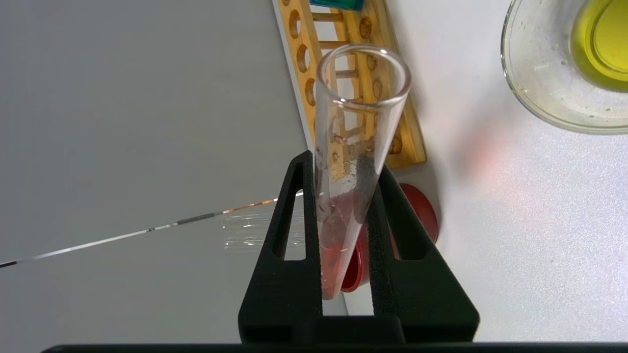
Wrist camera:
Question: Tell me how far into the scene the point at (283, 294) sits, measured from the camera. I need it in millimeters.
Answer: about 73 mm

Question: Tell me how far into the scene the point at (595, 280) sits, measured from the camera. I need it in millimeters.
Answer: about 181 mm

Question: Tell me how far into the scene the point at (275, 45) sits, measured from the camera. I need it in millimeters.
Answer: about 477 mm

